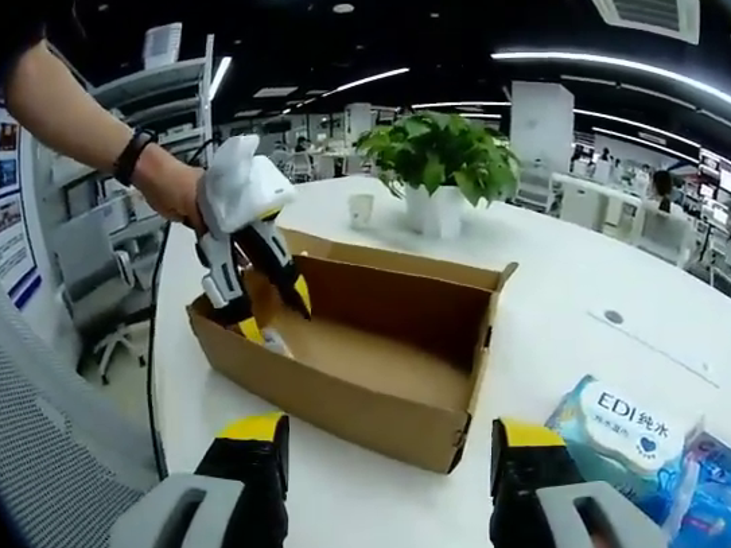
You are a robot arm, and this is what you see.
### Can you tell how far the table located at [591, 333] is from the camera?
12.1 in

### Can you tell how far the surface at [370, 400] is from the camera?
6.8 in

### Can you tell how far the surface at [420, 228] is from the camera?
26.8 in

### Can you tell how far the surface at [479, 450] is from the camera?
7.6 in

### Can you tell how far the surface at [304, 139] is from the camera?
220.8 in

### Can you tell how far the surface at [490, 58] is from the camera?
138.2 in

